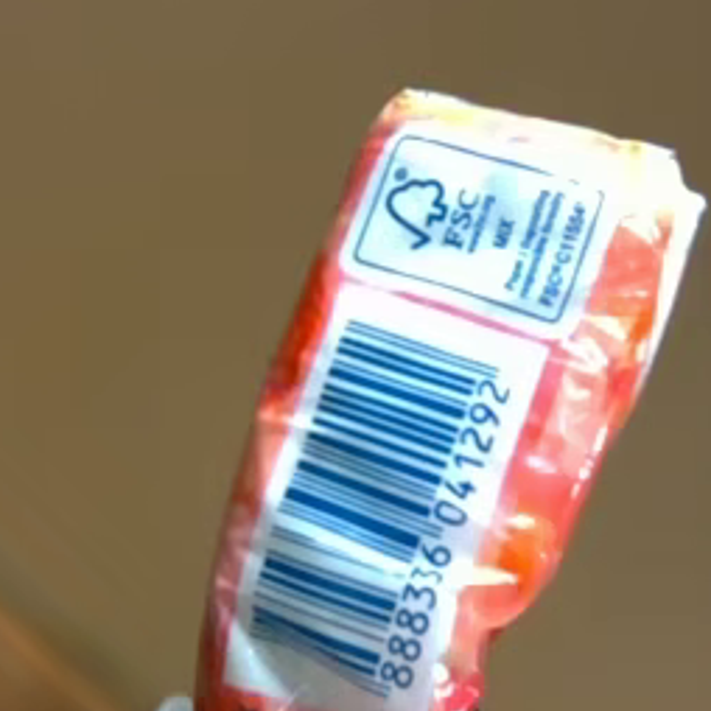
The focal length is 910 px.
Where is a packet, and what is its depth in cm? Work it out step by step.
Position in the image: (466, 354)
Endpoints: (252, 433), (559, 561)
Size in pixels = √((559 - 252)² + (561 - 433)²) = 333 px
True size ≈ 2.6 cm
Distance from the camera = focal length · true size / size in pixels = 910 · 2.6 / 333 = 7.1 cm
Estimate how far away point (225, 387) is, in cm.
64.1
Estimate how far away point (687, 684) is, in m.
0.765
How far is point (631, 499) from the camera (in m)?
0.677
